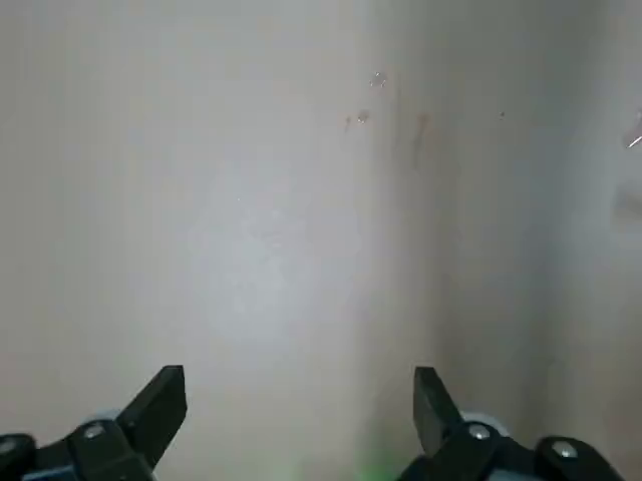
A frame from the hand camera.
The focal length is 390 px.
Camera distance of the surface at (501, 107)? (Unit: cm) It's 53.1 centimetres away.
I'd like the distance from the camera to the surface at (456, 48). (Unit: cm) Approximately 51.6 centimetres.
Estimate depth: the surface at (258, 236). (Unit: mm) 585 millimetres, roughly.
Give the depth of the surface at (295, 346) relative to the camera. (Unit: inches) I'd say 24.6 inches.
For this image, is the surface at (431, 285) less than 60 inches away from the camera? yes
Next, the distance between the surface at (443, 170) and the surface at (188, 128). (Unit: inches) I'd say 14.5 inches.
